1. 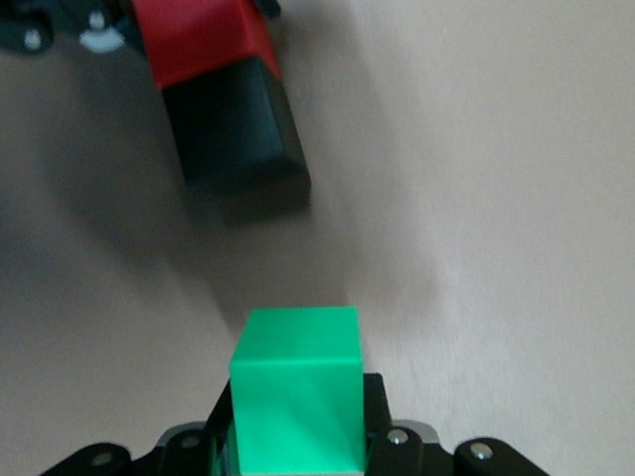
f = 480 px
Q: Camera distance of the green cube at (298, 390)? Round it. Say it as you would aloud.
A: Twelve centimetres
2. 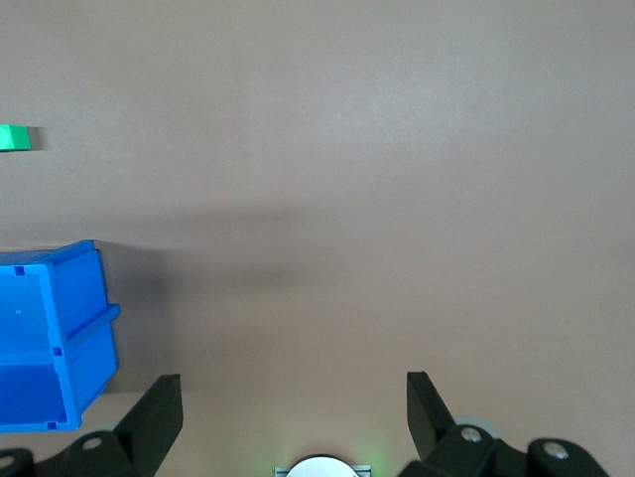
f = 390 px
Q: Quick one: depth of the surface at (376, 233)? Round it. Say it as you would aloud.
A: Sixty-two centimetres
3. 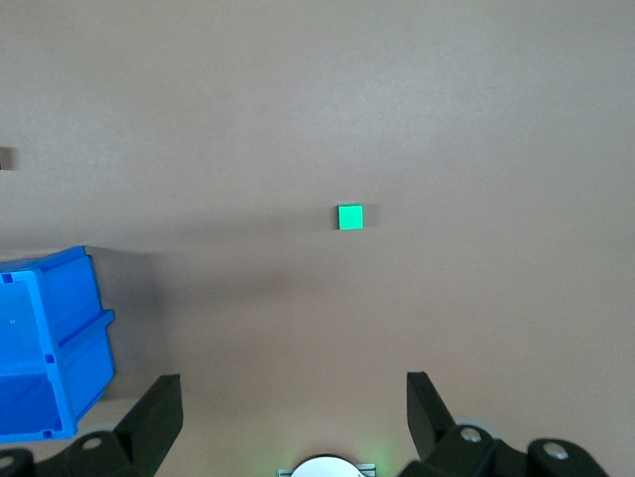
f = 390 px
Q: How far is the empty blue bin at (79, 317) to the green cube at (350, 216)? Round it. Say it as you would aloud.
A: Forty-five centimetres
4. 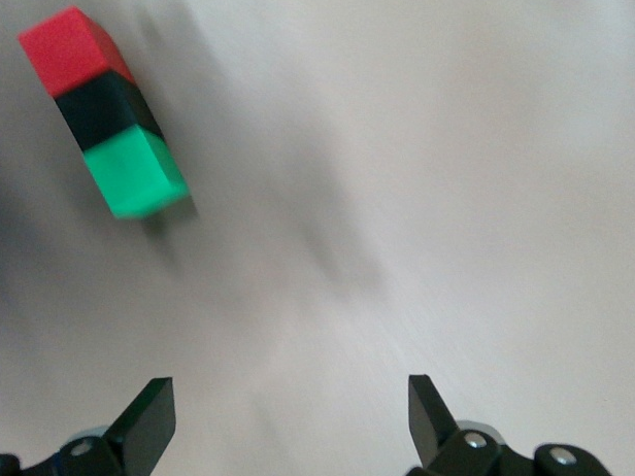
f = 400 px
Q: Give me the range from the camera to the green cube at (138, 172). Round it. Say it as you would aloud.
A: Twenty-one centimetres
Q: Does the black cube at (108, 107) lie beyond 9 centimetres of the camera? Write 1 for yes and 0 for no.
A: 1
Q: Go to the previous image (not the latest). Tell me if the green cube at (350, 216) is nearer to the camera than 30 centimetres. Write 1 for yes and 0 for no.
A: 0
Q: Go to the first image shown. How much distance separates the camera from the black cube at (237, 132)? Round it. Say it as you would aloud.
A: Fifteen centimetres
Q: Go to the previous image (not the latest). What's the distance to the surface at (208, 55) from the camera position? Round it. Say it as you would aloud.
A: Fifty-six centimetres
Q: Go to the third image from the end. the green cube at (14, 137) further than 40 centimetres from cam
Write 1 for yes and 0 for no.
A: 1
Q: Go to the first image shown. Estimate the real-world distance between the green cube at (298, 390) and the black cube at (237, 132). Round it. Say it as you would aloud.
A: Eight centimetres
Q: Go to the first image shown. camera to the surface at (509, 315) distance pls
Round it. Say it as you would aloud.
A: Nineteen centimetres
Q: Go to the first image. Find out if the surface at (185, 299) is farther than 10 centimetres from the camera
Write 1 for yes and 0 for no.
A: 1
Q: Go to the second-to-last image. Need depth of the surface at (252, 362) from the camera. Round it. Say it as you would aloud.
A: Sixty-seven centimetres
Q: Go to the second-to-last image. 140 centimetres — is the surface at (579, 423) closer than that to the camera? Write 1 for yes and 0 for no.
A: 1
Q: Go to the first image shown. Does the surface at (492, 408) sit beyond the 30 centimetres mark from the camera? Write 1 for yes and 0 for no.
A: 0
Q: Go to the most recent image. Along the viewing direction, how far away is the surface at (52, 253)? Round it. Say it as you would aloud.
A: Twenty-four centimetres
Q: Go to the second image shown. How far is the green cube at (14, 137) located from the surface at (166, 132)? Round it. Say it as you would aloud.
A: Twenty-two centimetres
